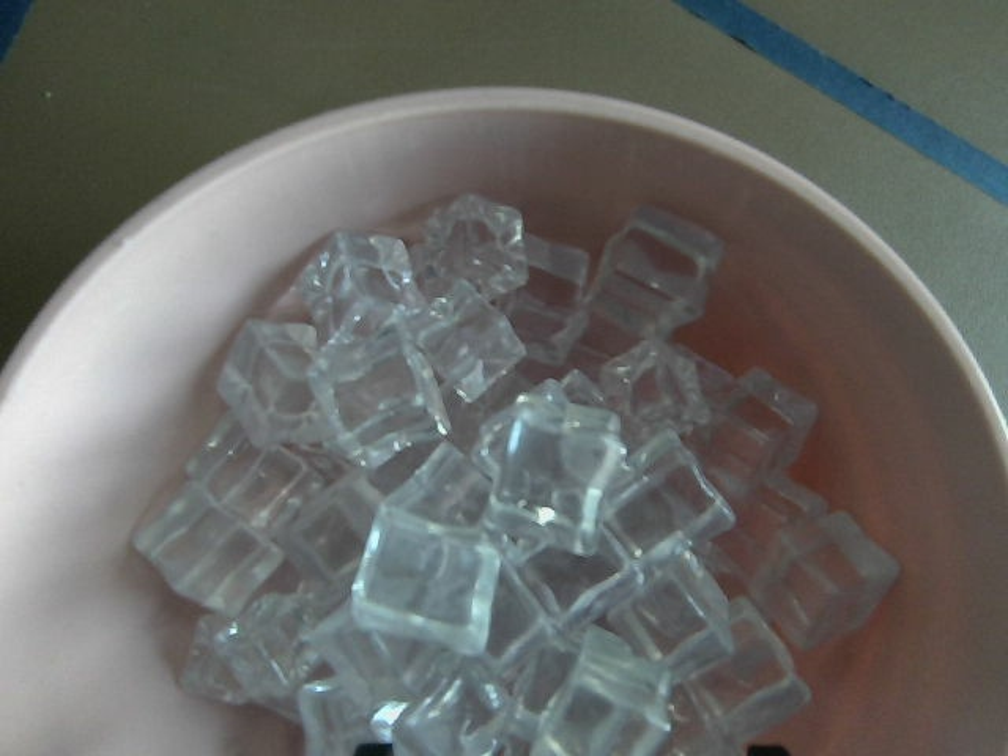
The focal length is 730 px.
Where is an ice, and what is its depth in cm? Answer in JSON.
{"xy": [372, 385], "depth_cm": 16.7}
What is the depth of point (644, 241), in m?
0.16
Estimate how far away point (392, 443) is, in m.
0.17
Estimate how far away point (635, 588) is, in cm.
16.4
